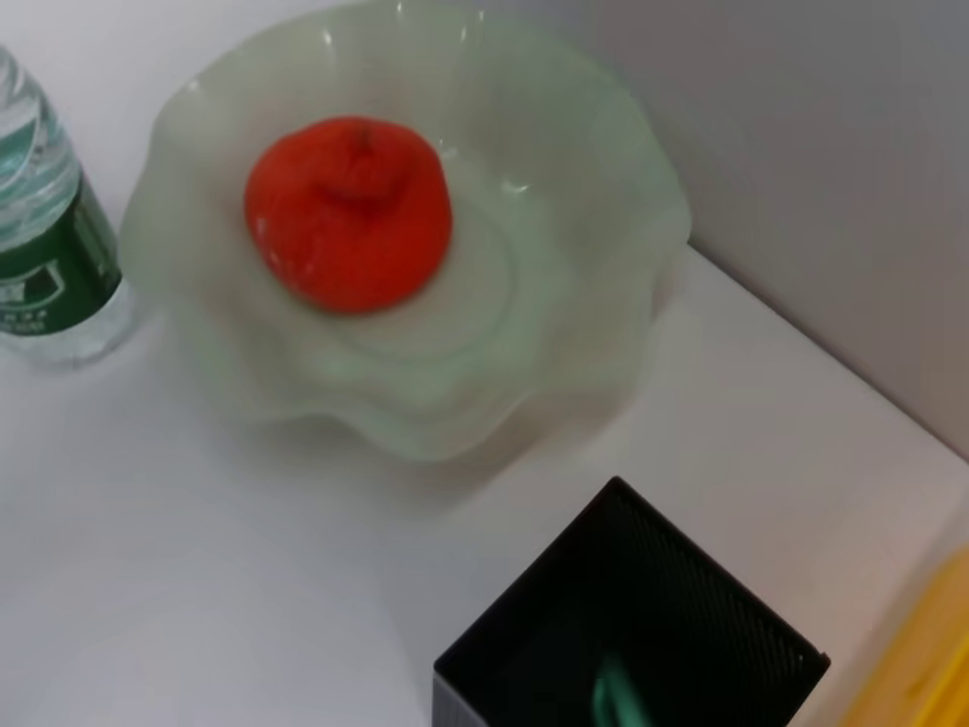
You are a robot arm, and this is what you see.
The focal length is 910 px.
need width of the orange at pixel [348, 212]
Roughly 8.2 centimeters
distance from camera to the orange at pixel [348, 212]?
Roughly 35.9 centimeters
